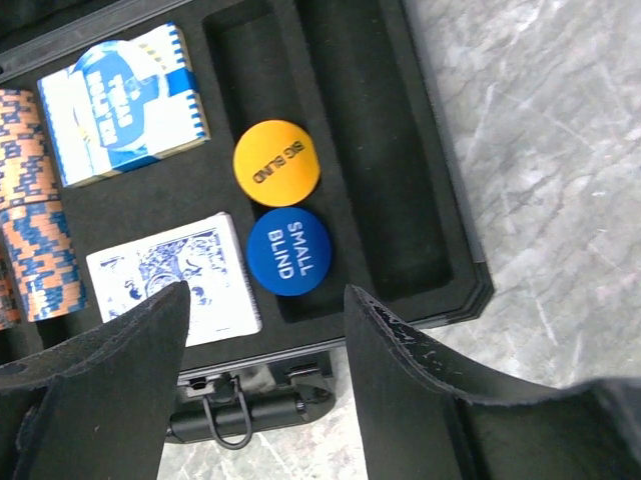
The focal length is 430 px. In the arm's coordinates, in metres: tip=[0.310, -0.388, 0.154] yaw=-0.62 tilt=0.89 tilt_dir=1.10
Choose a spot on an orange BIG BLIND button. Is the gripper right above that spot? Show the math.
Orange BIG BLIND button: pixel (276, 165)
Spot straight below the gripper: (301, 273)
Error right in the image ≈ -0.014 m
Error up in the image ≈ 0.059 m
Image right, in the arm's axes = (cos(yaw), sin(yaw)) = (cos(-0.62), sin(-0.62)) = (0.814, -0.581)
Image up, in the arm's axes = (-sin(yaw), cos(yaw)) = (0.581, 0.814)
Move = error right × image right + error up × image up = -0.014 × (0.814, -0.581) + 0.059 × (0.581, 0.814) = (0.023, 0.056) m
New position = tip + move = (0.310, -0.388) + (0.023, 0.056) = (0.333, -0.332) m
Length of the move = √(0.023² + 0.056²) = 0.061 m
Lined up (within 0.02 m)? 0.061 ≥ 0.02, so no
